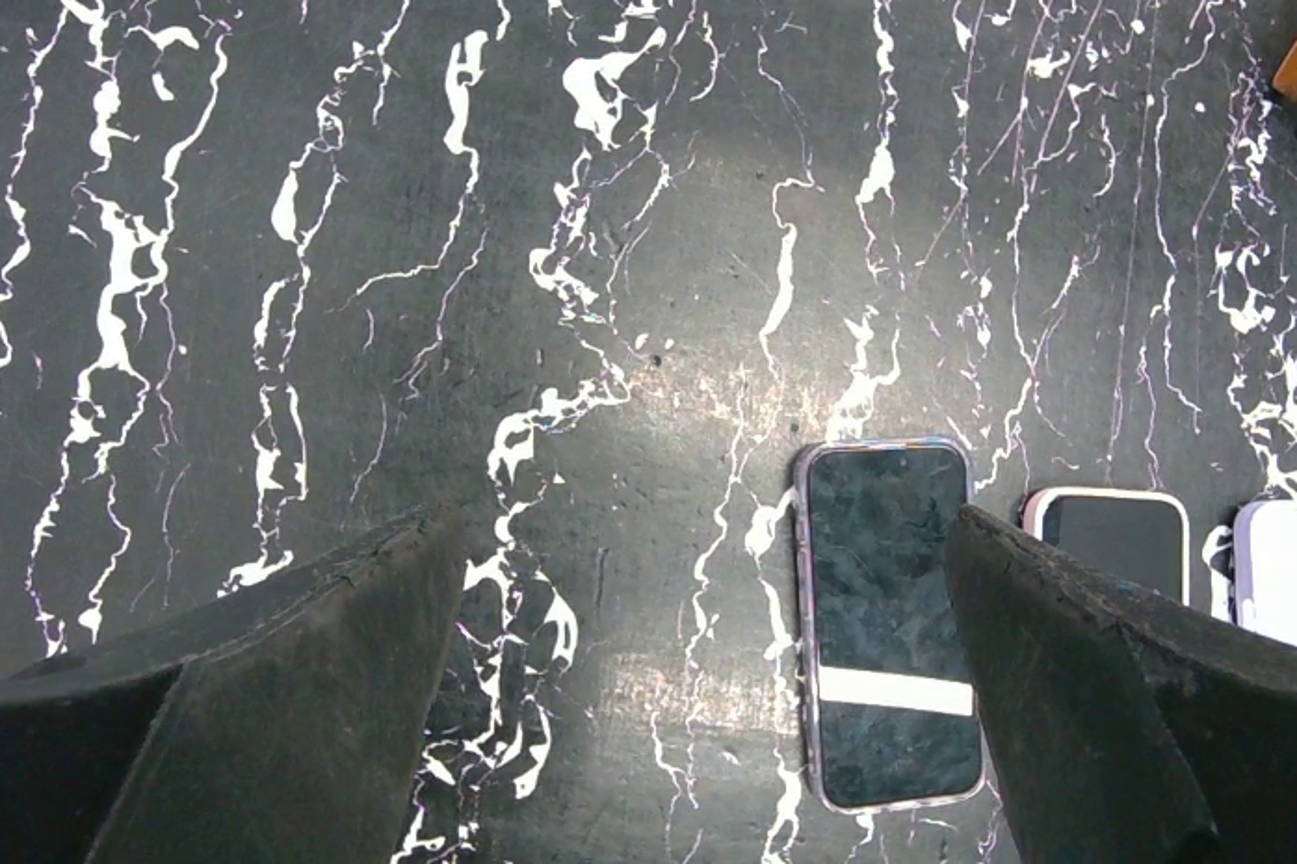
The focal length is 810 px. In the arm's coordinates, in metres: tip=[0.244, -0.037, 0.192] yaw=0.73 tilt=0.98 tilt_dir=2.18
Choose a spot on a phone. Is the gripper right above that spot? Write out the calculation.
Phone: at (896, 757)
Going straight down, the gripper lands at: (629, 510)
Offset right in the picture ≈ 0.111 m
Offset up in the picture ≈ -0.102 m
Picture right, in the arm's axes = (cos(yaw), sin(yaw)) = (cos(0.73), sin(0.73)) = (0.745, 0.667)
Picture up, in the arm's axes = (-sin(yaw), cos(yaw)) = (-0.667, 0.745)
Move = offset right * picture right + offset up * picture up = 0.111 * (0.745, 0.667) + (-0.102) * (-0.667, 0.745) = (0.151, -0.002) m
New position = tip + move = (0.244, -0.037) + (0.151, -0.002) = (0.395, -0.039) m
Distance to move = sqrt(0.151^2 + (-0.002)^2) = 0.151 m
Lined up (within 0.02 m)? 0.151 >= 0.02, so no
